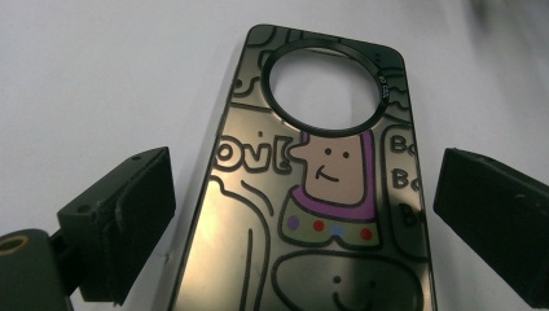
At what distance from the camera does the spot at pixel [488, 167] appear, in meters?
around 0.071 m
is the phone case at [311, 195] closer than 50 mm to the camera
no
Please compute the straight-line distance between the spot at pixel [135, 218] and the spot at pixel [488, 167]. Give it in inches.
around 3.5 in
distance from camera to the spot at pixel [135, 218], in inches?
around 2.7 in
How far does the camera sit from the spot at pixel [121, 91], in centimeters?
around 12.7 cm
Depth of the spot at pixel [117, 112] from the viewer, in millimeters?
around 121 mm
